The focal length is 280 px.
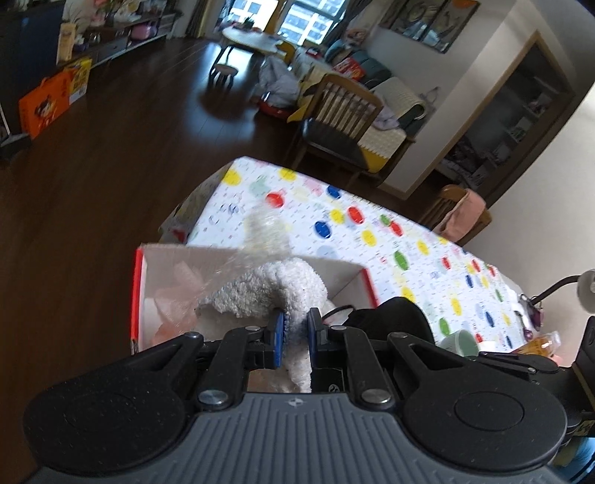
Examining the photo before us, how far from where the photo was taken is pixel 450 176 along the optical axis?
3.148 m

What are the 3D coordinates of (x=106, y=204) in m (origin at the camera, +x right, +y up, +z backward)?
(-0.929, 0.217, -1.147)

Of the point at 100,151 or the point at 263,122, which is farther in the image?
the point at 263,122

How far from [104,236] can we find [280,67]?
6.395 ft

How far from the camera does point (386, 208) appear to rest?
2.199m

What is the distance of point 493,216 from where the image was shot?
1.219m

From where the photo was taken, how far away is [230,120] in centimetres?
207.2

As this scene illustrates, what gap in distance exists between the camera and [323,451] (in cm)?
4.4

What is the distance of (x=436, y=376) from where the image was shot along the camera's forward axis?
0.062 metres

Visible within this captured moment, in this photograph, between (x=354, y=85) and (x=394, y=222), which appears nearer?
(x=394, y=222)

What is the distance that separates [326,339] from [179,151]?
1791mm

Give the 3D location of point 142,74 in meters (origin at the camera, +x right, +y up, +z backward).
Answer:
(-1.467, 1.688, -2.018)

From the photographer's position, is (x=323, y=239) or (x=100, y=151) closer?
(x=323, y=239)

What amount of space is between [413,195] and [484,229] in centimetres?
138.0

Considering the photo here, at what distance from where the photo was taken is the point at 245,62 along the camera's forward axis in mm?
3098

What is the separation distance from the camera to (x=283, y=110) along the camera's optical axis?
2272mm

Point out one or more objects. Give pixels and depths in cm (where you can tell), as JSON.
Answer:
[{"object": "pale green mug", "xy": [461, 341]}, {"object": "wooden chair", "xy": [338, 119], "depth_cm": 173.7}, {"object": "dotted tablecloth", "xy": [372, 231], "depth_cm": 62.1}, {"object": "open box", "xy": [160, 273], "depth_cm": 28.1}, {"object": "white fluffy cloth", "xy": [275, 289], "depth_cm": 13.7}]

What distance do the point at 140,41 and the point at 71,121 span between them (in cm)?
173.1
